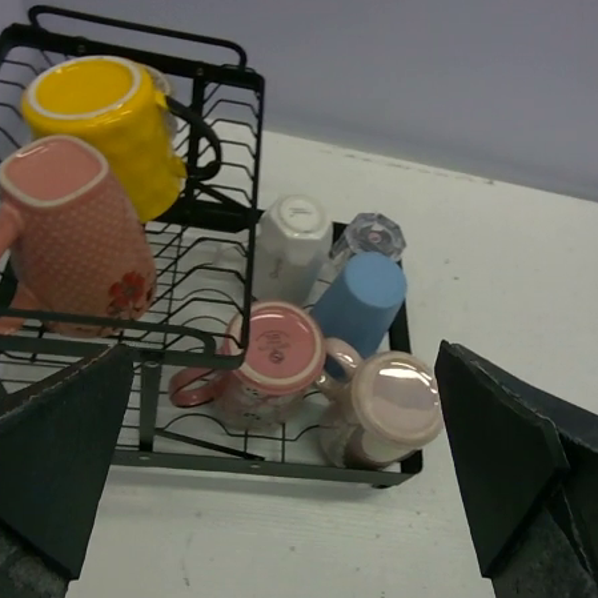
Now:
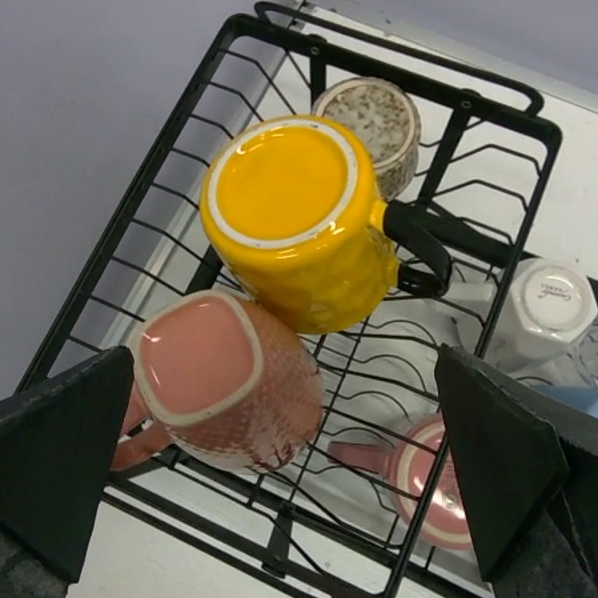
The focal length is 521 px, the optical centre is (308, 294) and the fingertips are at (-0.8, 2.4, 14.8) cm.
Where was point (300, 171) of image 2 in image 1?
[96, 81]
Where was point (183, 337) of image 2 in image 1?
[41, 160]
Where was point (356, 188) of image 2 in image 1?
[141, 81]
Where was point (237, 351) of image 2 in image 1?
[86, 162]
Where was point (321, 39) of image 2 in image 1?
[83, 38]
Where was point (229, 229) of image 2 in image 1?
[51, 114]
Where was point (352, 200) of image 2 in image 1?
[140, 86]
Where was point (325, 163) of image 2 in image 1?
[114, 75]
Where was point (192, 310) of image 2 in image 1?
[42, 147]
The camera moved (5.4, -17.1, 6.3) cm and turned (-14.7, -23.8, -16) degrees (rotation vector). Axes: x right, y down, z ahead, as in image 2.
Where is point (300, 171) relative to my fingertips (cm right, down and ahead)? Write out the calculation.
Same point in image 1: (96, 81)
Lens distortion: small
Without the rotation = (96, 81) rotated by (14.7, 23.8, 16) degrees = (399, -105)
Shift in y = -105 − 171 = -276 px
Pixels from centre = -105 − 294 = -399 px
Depth = (focal length × move down − pixels from centre × move ahead) ÷ shift = (521 × (-17.1) − (-399) × 6.3) ÷ (-276) = (-8909.1 − (-2513.7)) ÷ (-276) = -6395.4 ÷ (-276) = 23.2 cm
Right of the camera = (x − centre x) × depth ÷ focal length = (300 − 308) × 23.2 ÷ 521 = -0.4 cm
Down from the camera = (y − centre y) × depth ÷ focal length = (171 − 294) × 23.2 ÷ 521 = -5.5 cm
Offset = (right, down, depth) − fingertips = (-0.4, -5.5, 23.2) − (-0.8, 2.4, 14.8) = (0.4, -7.9, 8.4) cm
Between the fingers? no
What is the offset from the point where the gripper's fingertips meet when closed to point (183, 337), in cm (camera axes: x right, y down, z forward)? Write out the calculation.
Same point in image 1: (41, 160)
Lens distortion: small
Without the rotation = (41, 160) rotated by (14.7, 23.8, 16) degrees = (326, -15)
Shift in y = -15 − 337 = -352 px
Pixels from centre = -15 − 294 = -309 px
Depth = (focal length × move down − pixels from centre × move ahead) ÷ shift = (521 × (-17.1) − (-309) × 6.3) ÷ (-352) = (-8909.1 − (-1946.7)) ÷ (-352) = -6962.4 ÷ (-352) = 19.8 cm
Right of the camera = (x − centre x) × depth ÷ focal length = (183 − 308) × 19.8 ÷ 521 = -4.8 cm
Down from the camera = (y − centre y) × depth ÷ focal length = (337 − 294) × 19.8 ÷ 521 = 1.6 cm
Offset = (right, down, depth) − fingertips = (-4.8, 1.6, 19.8) − (-0.8, 2.4, 14.8) = (-4.0, -0.8, 5.0) cm
Between the fingers? no
